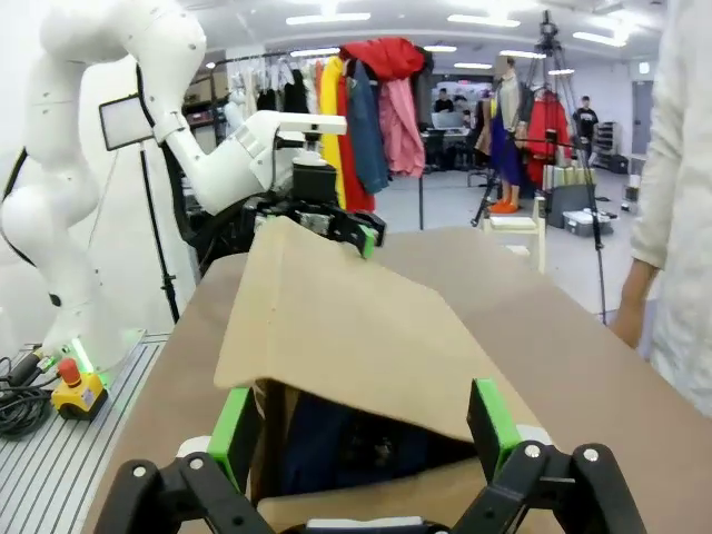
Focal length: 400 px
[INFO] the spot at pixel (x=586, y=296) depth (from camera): 231 centimetres
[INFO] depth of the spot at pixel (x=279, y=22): 440 centimetres
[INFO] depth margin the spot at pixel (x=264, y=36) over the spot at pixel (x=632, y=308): 437 centimetres
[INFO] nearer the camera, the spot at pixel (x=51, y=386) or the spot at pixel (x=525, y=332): The spot at pixel (x=525, y=332)
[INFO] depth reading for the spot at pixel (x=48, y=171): 55 centimetres
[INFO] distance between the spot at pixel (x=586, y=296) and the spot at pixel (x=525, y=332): 222 centimetres
